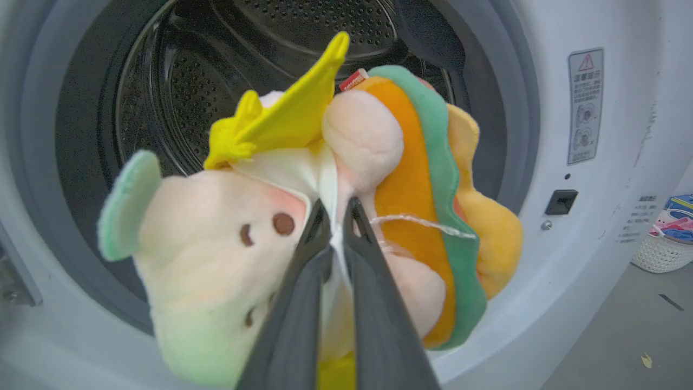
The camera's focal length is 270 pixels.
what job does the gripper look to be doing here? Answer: It's moving a stuffed toy into or out of a front-loading washing machine.
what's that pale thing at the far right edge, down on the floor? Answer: a white basket with colourful items in it
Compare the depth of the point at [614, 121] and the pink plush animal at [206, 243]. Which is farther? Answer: The point at [614, 121], I'd say.
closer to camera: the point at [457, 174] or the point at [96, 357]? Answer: I'd say the point at [457, 174].
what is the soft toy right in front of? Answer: the open drum of the machine
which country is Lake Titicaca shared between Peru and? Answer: Lake Titicaca is shared between Peru and Bolivia.
